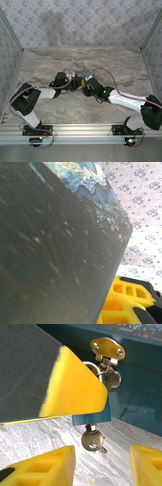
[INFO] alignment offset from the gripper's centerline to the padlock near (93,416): left: 1 centimetre, up: 2 centimetres
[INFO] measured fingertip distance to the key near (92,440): 1 centimetre
